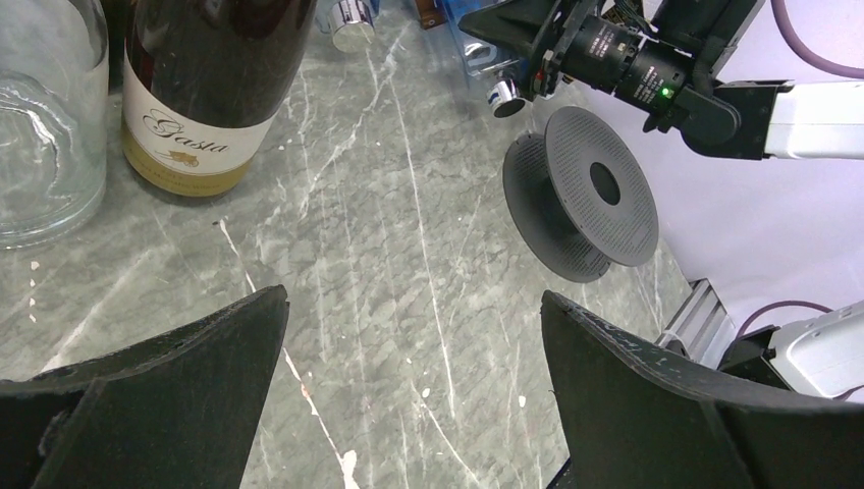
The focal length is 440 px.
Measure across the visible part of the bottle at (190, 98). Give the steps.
Physical span ≈ 8.0 cm
Edges: (123, 98), (283, 98)
Span in the image = 283 - 123 = 160 px
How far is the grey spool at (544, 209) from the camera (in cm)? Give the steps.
Physical span ≈ 18.4 cm
Edges: (510, 145), (583, 282)
Span in the image = √((583 - 510)² + (282 - 145)²) = 155 px
Depth = focal length × physical span / span in the image = 440 × 18.4 / 155 = 52.2 cm
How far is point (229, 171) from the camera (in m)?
0.263
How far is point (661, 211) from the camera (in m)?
0.729
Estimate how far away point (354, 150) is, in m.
0.393
